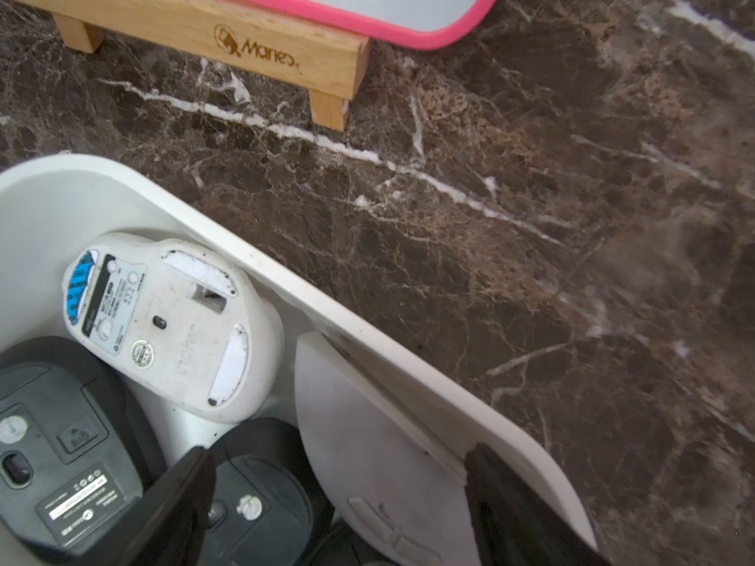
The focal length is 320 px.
(1) Compute the lateral displacement of the wooden stand located at (x=315, y=55) from the center of the fingertips. [centimeters] Use a full sentence.
Solution: The arm's lateral step to align the jaws with the wooden stand located at (x=315, y=55) is 0.9 centimetres left.
(2) By how much should the gripper move forward to bring its tips level with the wooden stand located at (x=315, y=55)? [centimeters] Use a full sentence.
Solution: Moving straight along its axis, the tool tip reaches the level of the wooden stand located at (x=315, y=55) after 8.9 centimetres.
